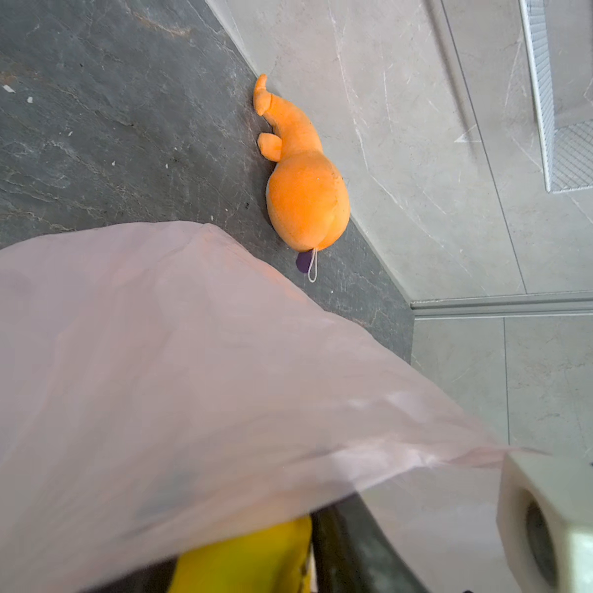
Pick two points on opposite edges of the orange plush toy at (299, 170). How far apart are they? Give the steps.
True span ≈ 8.3 cm
Edge pixels: (266, 190), (325, 156)
Span in pixels = √((325 - 266)² + (190 - 156)²) = 68 px
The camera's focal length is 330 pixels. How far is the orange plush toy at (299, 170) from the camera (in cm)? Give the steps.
Distance = focal length × true span / span in pixels = 330 × 8.3 / 68 = 40.3 cm
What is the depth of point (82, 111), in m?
0.292
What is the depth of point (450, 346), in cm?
80.0
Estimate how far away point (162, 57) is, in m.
0.358
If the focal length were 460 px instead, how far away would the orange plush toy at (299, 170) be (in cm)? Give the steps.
Distance = focal length × true span / span in pixels = 460 × 8.3 / 68 = 56.1 cm
